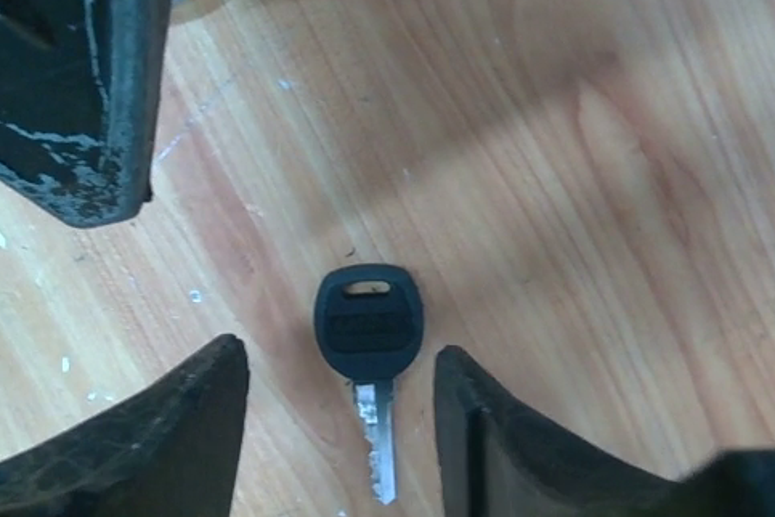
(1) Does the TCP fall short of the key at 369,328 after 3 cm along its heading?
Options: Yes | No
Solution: No
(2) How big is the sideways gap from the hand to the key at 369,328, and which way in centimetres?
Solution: 0.7 cm right
